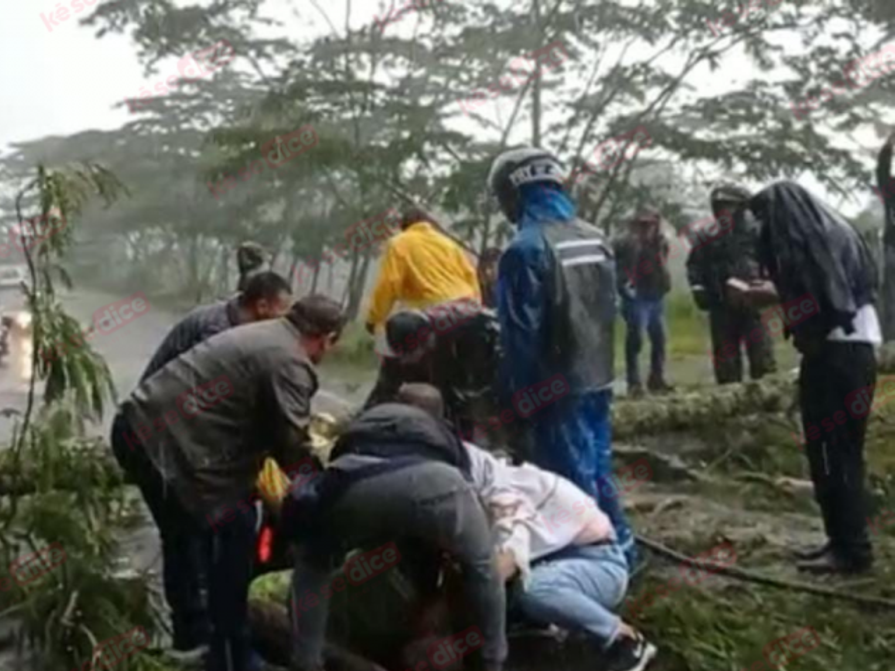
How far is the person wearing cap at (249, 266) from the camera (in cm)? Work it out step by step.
Edge pixels: (241, 242), (242, 289)
True size ≈ 25.5 cm
Size in the image = √((242 − 241)² + (289 − 242)²) = 47 px
Focal length ≈ 1210 px
Distance from the camera = focal length × true size ÷ size in the image = 1210 × 25.5 ÷ 47 = 656.5 cm
